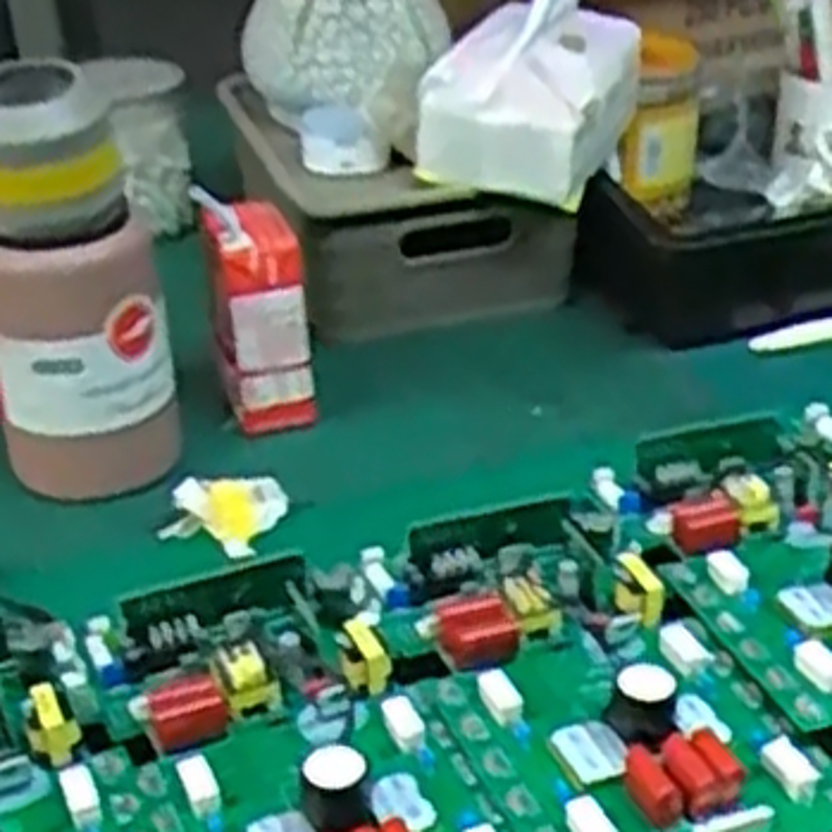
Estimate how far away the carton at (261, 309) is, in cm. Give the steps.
Opposite edges: (242, 201), (278, 432)
True span ≈ 12.6 cm
Span in pixels = √((278 − 242)² + (432 − 201)²) = 234 px
Focal length ≈ 1530 px
Depth = focal length × true span / span in pixels = 1530 × 12.6 / 234 = 82.4 cm
